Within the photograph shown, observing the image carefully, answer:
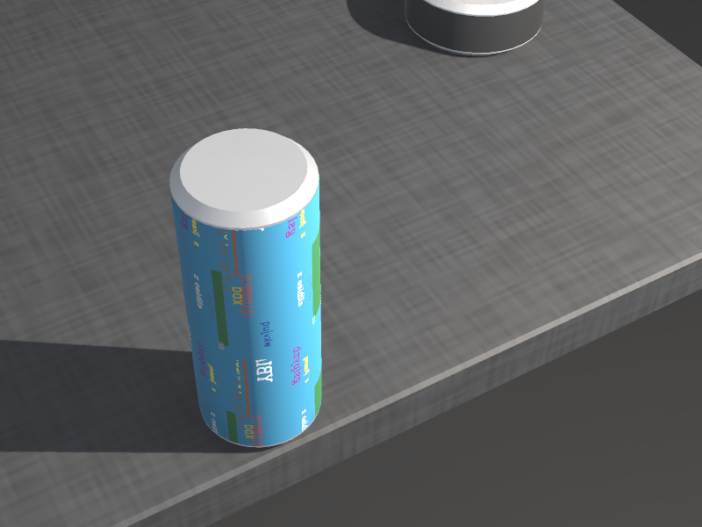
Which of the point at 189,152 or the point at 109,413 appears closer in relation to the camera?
the point at 189,152

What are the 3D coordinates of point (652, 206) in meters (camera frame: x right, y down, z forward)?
(0.155, -0.029, 0.595)

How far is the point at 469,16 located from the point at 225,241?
31.8 centimetres

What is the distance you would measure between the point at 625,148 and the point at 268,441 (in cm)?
27.2

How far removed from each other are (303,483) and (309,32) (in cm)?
96.1

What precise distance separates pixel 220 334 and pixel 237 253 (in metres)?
0.05

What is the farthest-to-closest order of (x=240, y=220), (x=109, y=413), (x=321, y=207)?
1. (x=321, y=207)
2. (x=109, y=413)
3. (x=240, y=220)

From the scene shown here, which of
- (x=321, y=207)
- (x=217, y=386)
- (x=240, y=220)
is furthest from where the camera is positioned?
(x=321, y=207)

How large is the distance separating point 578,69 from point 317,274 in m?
0.31

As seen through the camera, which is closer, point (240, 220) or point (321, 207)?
point (240, 220)

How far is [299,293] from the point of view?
427 mm

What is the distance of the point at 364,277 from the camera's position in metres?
0.56

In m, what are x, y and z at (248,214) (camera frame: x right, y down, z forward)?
(-0.035, -0.017, 0.392)

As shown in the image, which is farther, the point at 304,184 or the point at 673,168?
the point at 673,168

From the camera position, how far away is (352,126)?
63.9cm

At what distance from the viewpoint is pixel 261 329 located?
0.43 m

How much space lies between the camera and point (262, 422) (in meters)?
0.47

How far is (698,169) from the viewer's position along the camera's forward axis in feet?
2.02

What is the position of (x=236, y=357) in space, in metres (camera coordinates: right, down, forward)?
(-0.044, 0.036, 0.441)

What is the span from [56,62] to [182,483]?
12.18 inches

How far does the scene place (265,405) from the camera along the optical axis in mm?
462

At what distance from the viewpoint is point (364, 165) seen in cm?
61.6

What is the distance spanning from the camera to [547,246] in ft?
1.88
